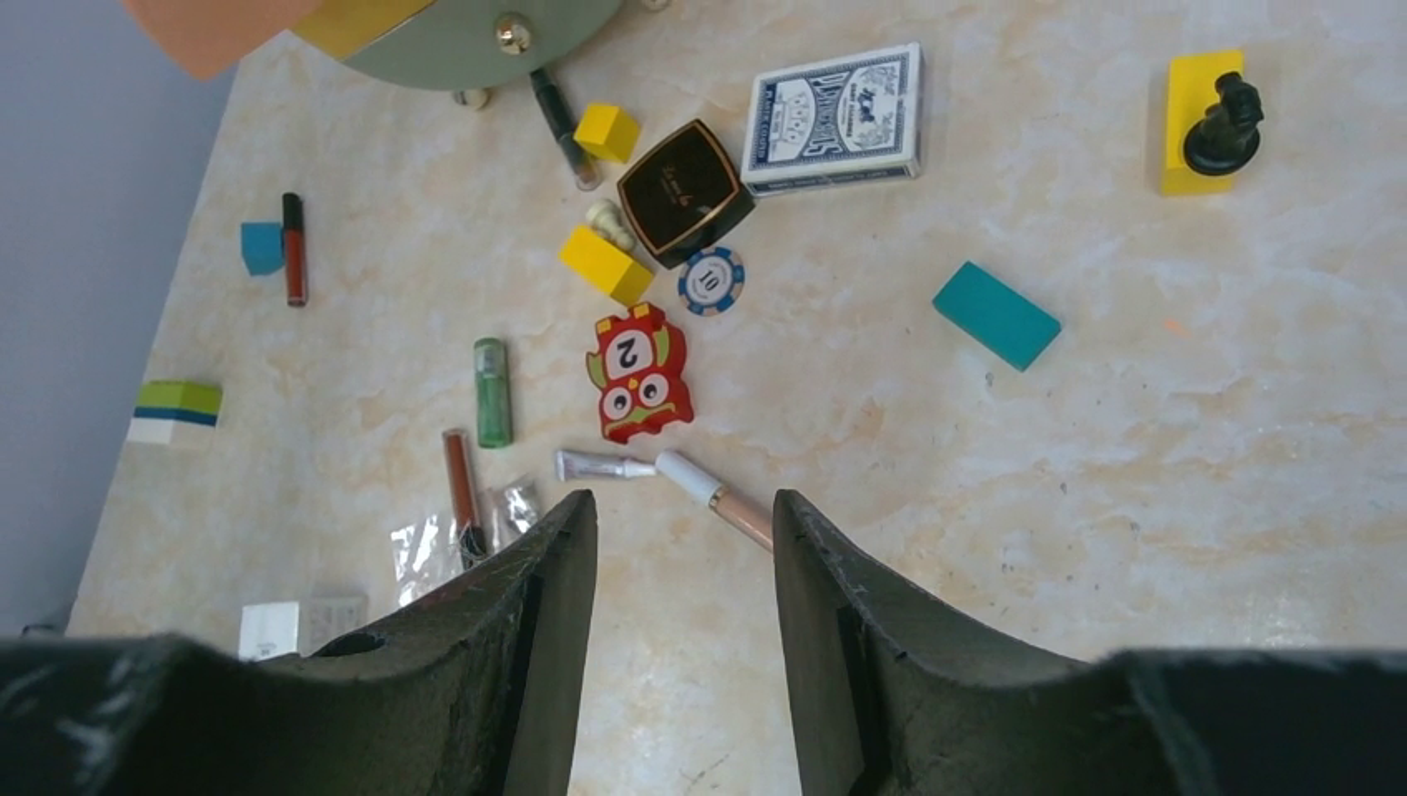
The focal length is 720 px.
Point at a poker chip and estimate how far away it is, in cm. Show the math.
Position in the image: (710, 281)
Opposite edges: (686, 306), (735, 257)
Span in the image = √((735 - 686)² + (306 - 257)²) = 69 px
Real span ≈ 3.8 cm
Distance from the camera = focal length · real span / span in the image = 720 · 3.8 / 69 = 39.7 cm
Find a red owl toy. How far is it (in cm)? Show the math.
Position in the image: (637, 360)
Opposite edges: (627, 315), (653, 433)
Span in the image = √((653 - 627)² + (433 - 315)²) = 121 px
Real span ≈ 6.7 cm
Distance from the camera = focal length · real span / span in the image = 720 · 6.7 / 121 = 39.9 cm
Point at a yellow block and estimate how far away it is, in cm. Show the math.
Position in the image: (598, 261)
Opposite edges: (568, 241), (642, 291)
Span in the image = √((642 - 568)² + (291 - 241)²) = 89 px
Real span ≈ 5.4 cm
Distance from the camera = focal length · real span / span in the image = 720 · 5.4 / 89 = 43.7 cm
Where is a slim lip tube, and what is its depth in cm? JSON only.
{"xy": [676, 468], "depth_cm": 37.3}
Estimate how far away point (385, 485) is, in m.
0.48
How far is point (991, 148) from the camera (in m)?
0.34
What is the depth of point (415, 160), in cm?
54.4
